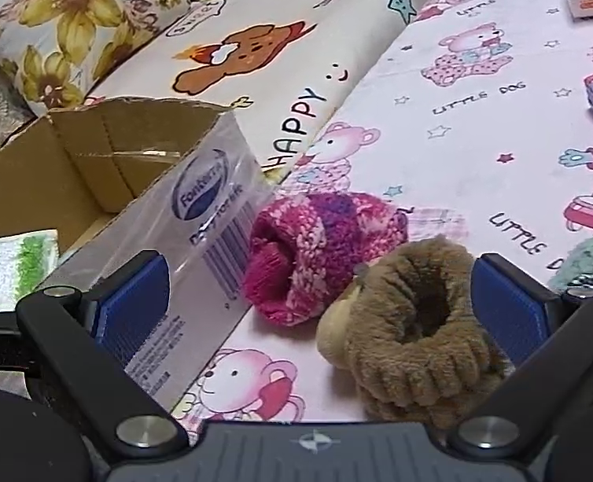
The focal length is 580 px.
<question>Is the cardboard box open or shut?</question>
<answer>The cardboard box is open at the top.</answer>
<question>distance from the magenta-and-purple knitted sock located at (314, 252) to the open brown cardboard box located at (134, 141) (centimetres)?</question>
<answer>19.1 cm</answer>
<question>Check which of the magenta-and-purple knitted sock located at (314, 252) and the open brown cardboard box located at (134, 141) is farther from the camera.</question>
<answer>The open brown cardboard box</answer>
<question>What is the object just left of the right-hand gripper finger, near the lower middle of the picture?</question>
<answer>A fuzzy brown rolled-up bundle, like a sock</answer>
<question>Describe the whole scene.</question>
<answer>A gripper with blue pads is held over a bed or similar surface covered in pale pink fabric printed with cartoon animals, stars and words. Two fuzzy bundles, one pink and purple and one brown, lie in the middle beside a box on the left. Behind the box are a cream fabric with a cartoon dog and a floral fabric.</answer>
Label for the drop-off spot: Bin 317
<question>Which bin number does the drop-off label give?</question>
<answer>Bin 317</answer>
